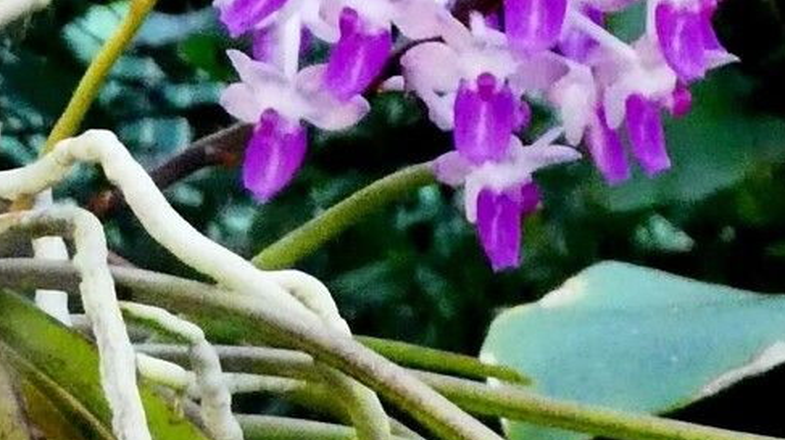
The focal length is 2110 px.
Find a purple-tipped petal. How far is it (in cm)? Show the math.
Position in the image: (273, 155)
Edge pixels: (258, 200), (284, 120)
Span in pixels = √((284 − 258)² + (200 − 120)²) = 84 px
True span ≈ 1.2 cm
Distance from the camera = focal length × true span / span in pixels = 2110 × 1.2 / 84 = 30.1 cm
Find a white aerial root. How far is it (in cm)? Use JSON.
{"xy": [200, 368], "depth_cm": 24.9}
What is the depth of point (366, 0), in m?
0.292
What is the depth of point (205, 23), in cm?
50.1
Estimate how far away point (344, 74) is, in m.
0.293
